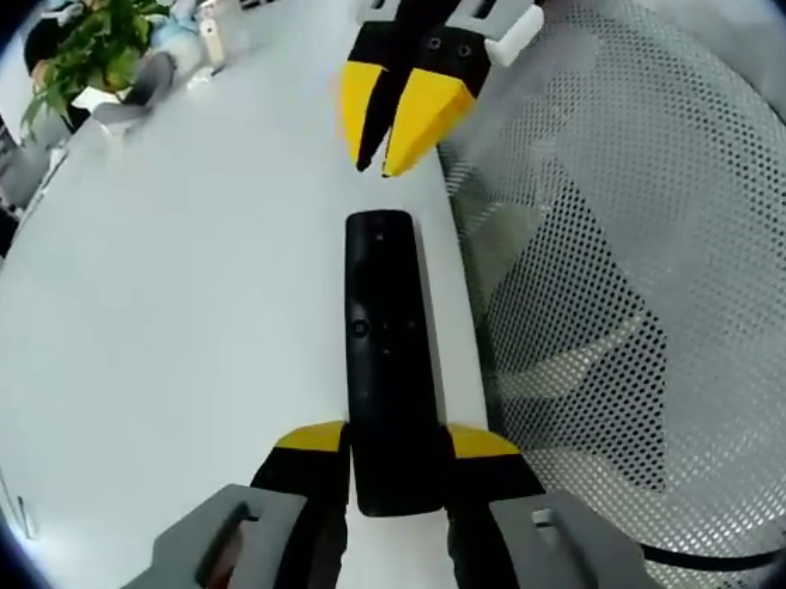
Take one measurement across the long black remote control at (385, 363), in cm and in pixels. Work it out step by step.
Actual size ≈ 3.4 cm
Edges: (347, 368), (429, 358)
Size in the image = sqrt((429 - 347)^2 + (368 - 358)^2) = 83 px
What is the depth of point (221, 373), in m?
0.14
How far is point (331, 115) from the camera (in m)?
0.23
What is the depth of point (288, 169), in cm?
20.3
